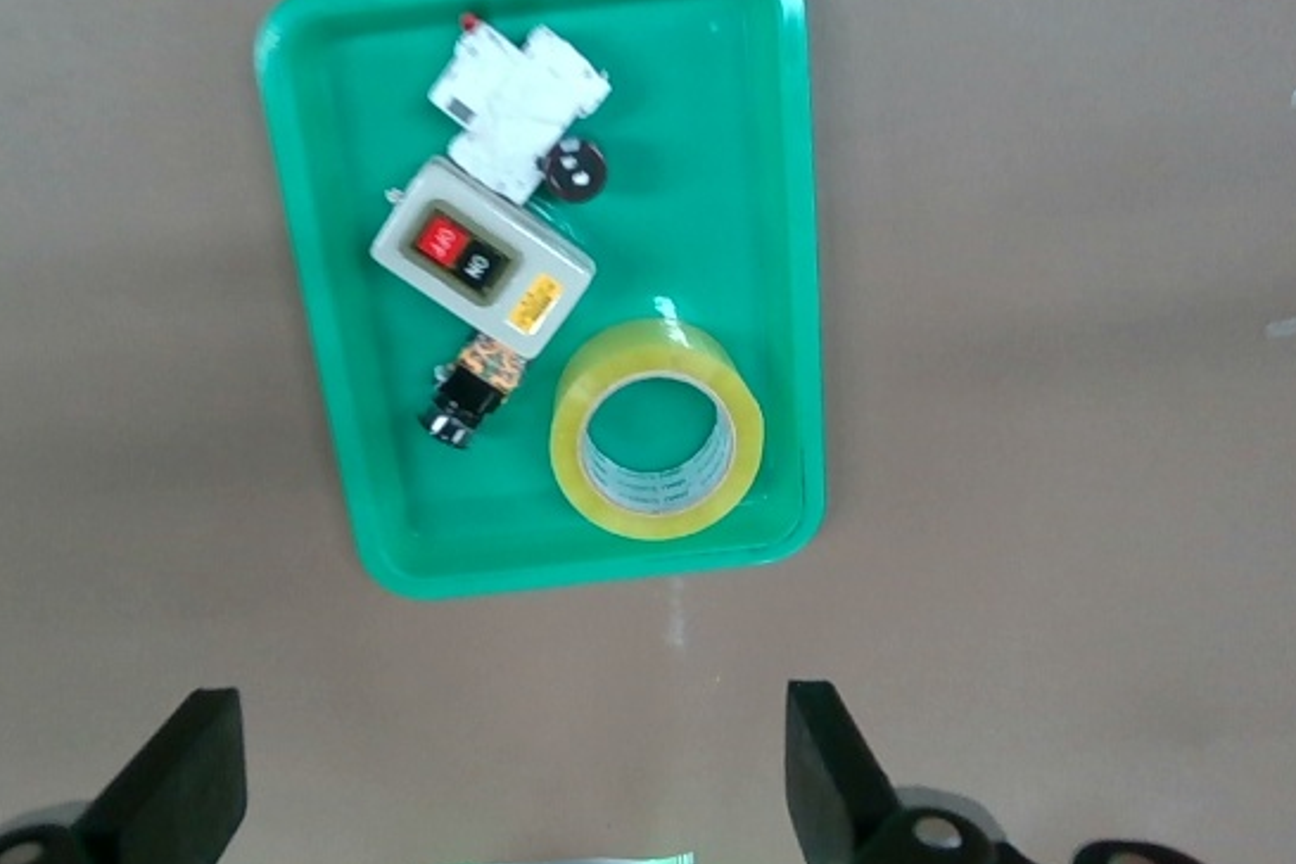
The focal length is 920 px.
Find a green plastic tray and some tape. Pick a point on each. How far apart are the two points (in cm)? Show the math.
Green plastic tray: at (699, 231), depth ≈ 49.1 cm
Tape: at (677, 499), depth ≈ 49.9 cm
Offset in the image plane ≈ 14.5 cm
Depth offset = 49.9 − 49.1 = 0.8 cm
Distance = √(offset in the image plane² + depth offset²) = √(14.5² + 0.8²) = 14.5 cm
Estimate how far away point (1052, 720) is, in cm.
59.4
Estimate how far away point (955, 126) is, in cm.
47.8
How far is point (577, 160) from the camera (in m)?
0.434
